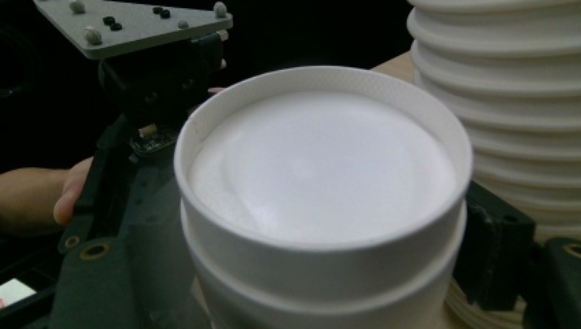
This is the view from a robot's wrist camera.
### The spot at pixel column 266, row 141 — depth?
Roughly 7.3cm.

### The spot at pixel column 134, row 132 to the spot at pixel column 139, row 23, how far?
Around 5.4cm, point to point.

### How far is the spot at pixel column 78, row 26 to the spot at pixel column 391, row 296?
It comes to 14.7cm.

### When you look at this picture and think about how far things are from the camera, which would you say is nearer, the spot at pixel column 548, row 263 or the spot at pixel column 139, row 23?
The spot at pixel column 548, row 263, I think.

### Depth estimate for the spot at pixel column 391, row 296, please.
Approximately 5.4cm.

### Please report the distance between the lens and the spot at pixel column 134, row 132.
Roughly 15.4cm from the viewpoint.

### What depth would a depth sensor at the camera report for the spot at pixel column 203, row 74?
14.7cm from the camera.

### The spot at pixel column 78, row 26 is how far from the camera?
About 12.0cm from the camera.

